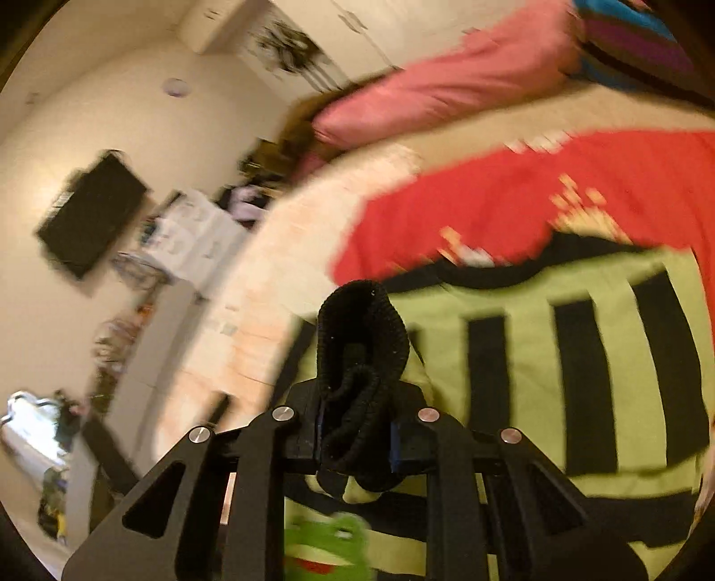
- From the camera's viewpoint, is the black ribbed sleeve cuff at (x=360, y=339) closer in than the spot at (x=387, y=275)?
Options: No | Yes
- Yes
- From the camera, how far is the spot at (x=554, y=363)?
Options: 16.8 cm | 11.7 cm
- 16.8 cm
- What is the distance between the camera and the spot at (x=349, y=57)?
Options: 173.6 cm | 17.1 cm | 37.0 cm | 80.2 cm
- 173.6 cm
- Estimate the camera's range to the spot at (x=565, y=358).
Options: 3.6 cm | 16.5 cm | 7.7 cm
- 16.5 cm
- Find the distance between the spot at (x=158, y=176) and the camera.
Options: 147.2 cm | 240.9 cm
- 147.2 cm
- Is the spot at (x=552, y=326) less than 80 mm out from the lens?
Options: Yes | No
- No
